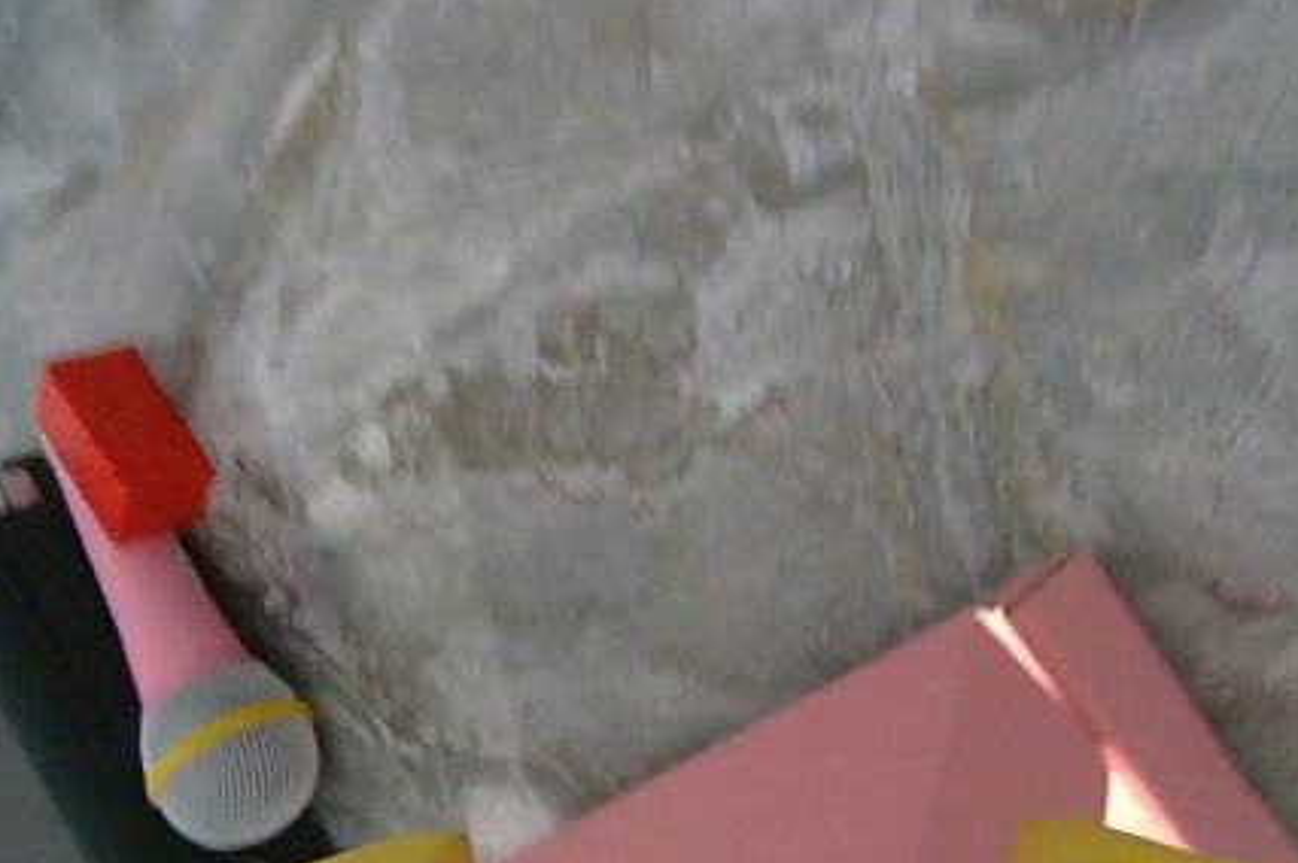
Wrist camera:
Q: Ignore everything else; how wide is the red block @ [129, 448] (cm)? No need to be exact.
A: 4 cm.
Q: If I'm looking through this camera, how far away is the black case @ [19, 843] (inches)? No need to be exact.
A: 16 in.
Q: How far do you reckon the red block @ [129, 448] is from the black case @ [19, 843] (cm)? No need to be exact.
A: 15 cm.
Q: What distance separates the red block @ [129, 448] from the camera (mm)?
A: 382 mm.
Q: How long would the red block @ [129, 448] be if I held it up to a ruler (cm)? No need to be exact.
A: 7 cm.
